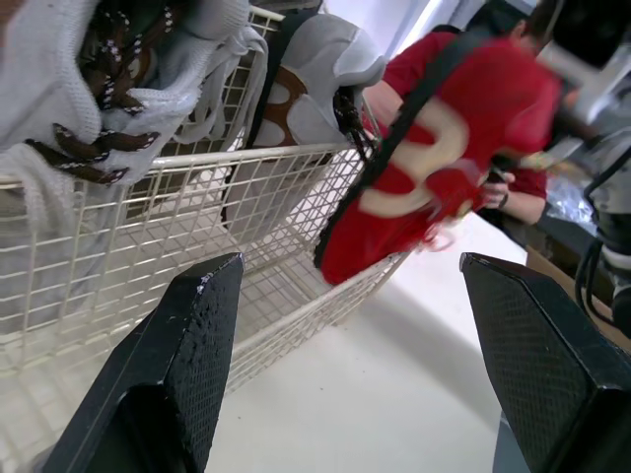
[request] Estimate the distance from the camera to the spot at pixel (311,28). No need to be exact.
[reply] 212 millimeters
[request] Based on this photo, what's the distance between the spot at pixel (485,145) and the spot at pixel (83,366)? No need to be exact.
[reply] 229 millimeters
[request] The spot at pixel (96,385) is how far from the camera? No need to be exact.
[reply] 59 millimeters
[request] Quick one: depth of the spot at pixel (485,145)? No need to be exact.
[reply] 160 millimeters
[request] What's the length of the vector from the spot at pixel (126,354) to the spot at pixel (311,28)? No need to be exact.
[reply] 204 millimeters
